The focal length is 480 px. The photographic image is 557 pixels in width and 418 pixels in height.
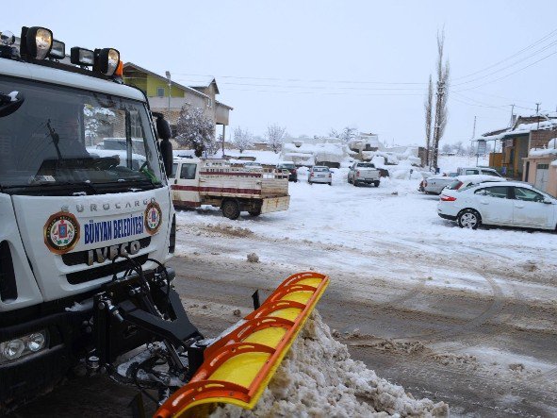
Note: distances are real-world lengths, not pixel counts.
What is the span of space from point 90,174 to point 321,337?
221 centimetres

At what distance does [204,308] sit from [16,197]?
12.3 ft

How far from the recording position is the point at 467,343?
5.60 meters

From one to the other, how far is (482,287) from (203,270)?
4874 mm

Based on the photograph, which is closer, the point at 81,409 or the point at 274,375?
the point at 274,375

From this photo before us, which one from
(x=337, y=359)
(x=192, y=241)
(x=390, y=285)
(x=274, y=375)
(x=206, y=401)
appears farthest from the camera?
(x=192, y=241)

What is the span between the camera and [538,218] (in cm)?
1421

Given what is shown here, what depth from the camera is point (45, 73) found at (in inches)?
142

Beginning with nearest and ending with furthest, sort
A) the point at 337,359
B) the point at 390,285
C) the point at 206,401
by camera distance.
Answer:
the point at 206,401 → the point at 337,359 → the point at 390,285

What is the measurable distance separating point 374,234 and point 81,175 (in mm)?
11025

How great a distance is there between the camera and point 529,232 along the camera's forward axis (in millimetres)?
14392

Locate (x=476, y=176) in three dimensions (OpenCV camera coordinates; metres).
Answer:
(8.39, -1.36, 20.54)

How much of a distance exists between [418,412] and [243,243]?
816cm

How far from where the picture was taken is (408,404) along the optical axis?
3571mm

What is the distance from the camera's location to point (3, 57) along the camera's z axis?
340 cm

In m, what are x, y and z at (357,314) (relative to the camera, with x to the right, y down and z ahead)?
(1.07, 1.43, 6.53)

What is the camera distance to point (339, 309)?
6.70 meters

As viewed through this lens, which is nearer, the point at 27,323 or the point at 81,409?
the point at 27,323

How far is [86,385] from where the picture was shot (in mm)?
4238

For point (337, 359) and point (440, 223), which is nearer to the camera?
point (337, 359)

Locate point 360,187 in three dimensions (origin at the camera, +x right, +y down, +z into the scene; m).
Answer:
(6.02, -1.59, 35.43)

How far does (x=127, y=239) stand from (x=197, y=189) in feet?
39.9

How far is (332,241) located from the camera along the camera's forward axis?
12.3 meters
